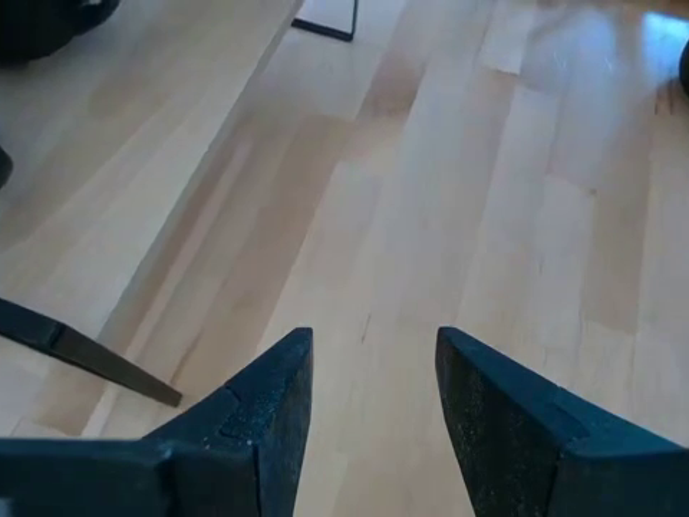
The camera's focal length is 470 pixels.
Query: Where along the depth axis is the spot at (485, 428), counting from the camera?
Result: 8.0 centimetres from the camera.
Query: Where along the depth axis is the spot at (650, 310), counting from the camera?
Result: 38.8 centimetres from the camera.
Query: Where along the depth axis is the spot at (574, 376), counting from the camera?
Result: 36.0 centimetres from the camera.
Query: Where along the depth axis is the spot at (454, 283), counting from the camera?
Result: 38.7 centimetres from the camera.
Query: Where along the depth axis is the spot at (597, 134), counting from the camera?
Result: 46.3 centimetres from the camera.
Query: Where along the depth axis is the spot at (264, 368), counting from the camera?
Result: 8.1 centimetres from the camera.
